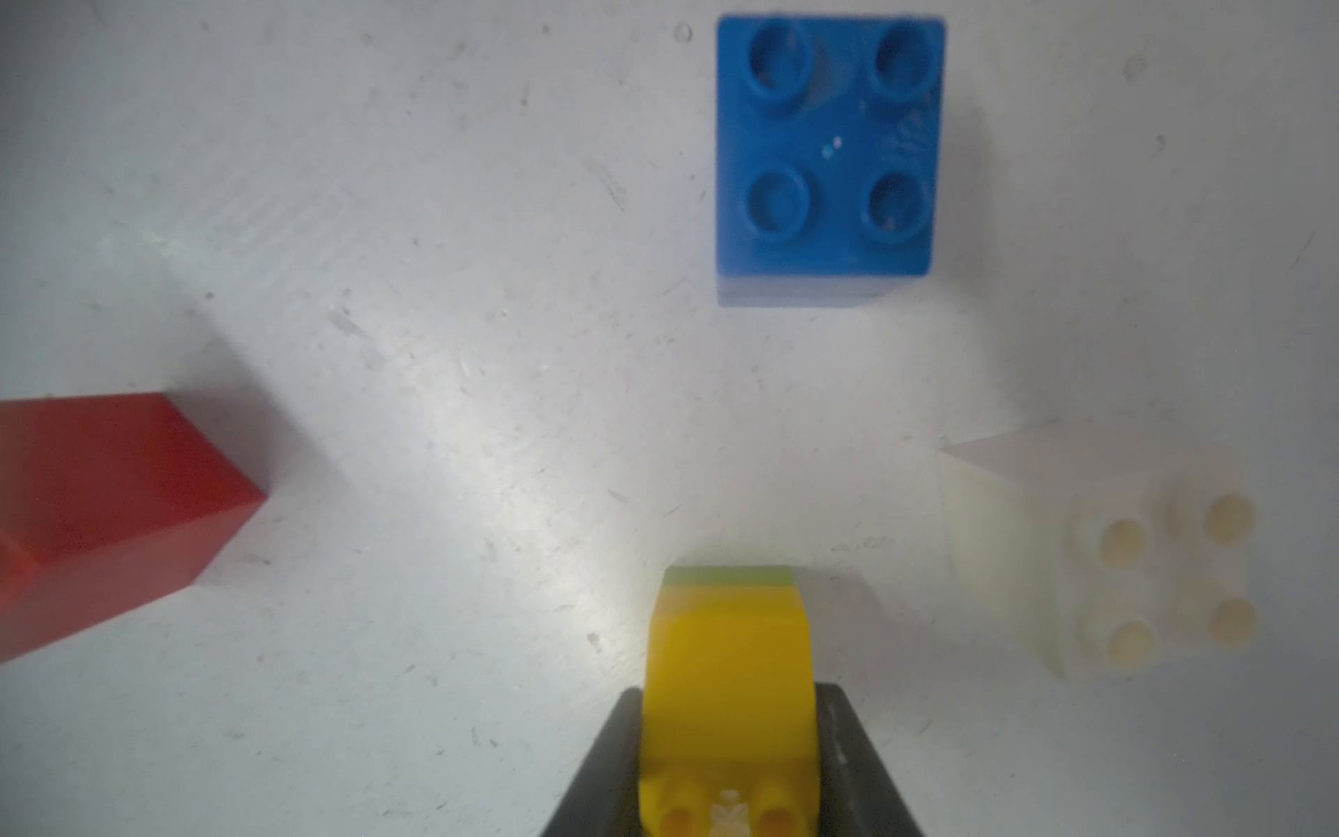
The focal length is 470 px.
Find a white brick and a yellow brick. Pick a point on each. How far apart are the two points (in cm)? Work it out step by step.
White brick: at (1101, 550), depth: about 7.3 cm
Yellow brick: at (727, 651), depth: about 8.5 cm
Offset across the image: about 6.1 cm
Depth offset = 8.5 - 7.3 = 1.2 cm
Total distance = sqrt(offset across the image^2 + depth offset^2) = sqrt(6.1^2 + 1.2^2) = 6.2 cm
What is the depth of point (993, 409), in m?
0.105
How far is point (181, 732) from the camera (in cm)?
11.6
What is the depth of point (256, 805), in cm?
12.0
